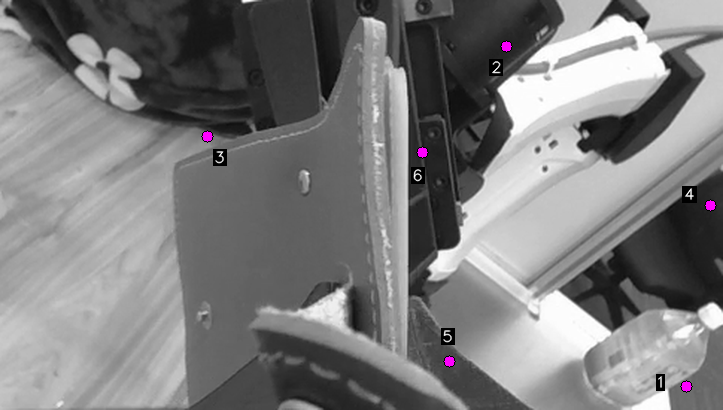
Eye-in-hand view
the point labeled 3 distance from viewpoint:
0.81 meters
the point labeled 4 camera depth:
2.58 meters
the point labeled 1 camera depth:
2.81 meters
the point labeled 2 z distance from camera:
0.30 meters
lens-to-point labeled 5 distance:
0.10 meters
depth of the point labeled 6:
0.24 meters
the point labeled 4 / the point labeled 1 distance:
0.85 meters
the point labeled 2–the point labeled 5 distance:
0.23 meters
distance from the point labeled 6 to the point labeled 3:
0.61 meters
